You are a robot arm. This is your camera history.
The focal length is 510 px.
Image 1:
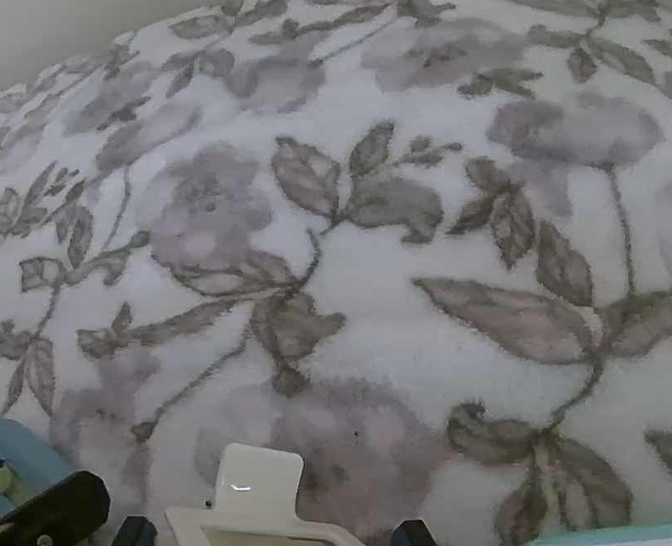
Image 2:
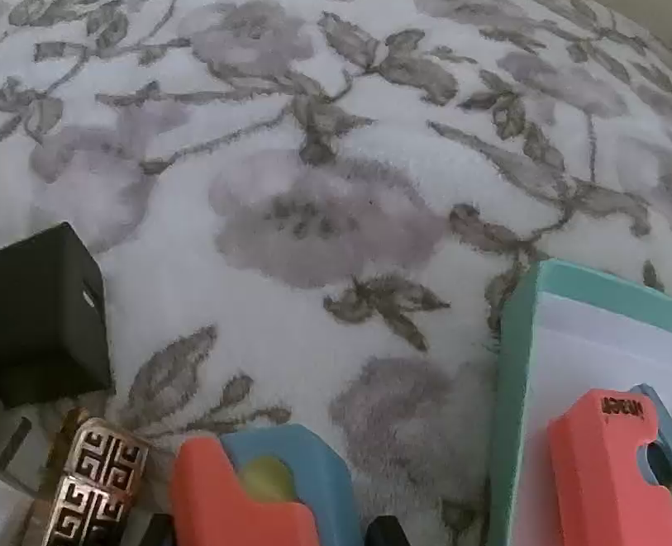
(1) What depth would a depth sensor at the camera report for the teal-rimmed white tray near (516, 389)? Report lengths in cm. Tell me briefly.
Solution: Estimated at 11.6 cm.
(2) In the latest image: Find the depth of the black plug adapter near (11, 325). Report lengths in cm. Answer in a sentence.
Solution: It's about 10.9 cm away.
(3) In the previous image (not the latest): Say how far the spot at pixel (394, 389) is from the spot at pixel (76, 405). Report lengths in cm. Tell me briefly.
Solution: ~12.5 cm
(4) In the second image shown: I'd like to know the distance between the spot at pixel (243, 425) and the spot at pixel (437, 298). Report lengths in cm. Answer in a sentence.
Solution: I'd say 7.0 cm.
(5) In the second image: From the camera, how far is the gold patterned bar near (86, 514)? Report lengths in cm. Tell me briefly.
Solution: Estimated at 9.7 cm.
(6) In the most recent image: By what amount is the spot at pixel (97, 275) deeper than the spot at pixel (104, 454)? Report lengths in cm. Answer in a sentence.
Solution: That's about 3.9 cm.
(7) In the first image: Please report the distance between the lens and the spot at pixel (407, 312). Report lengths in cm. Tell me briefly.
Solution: 15.9 cm.
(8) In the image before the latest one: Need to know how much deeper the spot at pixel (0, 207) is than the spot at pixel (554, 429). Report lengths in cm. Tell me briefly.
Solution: Just about 16.1 cm.
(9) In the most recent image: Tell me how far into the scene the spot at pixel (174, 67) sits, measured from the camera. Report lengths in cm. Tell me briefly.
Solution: 21.0 cm.
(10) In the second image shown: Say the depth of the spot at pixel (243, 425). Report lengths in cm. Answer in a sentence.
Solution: It's roughly 12.9 cm from the lens.
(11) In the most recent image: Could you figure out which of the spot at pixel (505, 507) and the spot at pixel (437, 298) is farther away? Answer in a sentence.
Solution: It's the spot at pixel (437, 298).
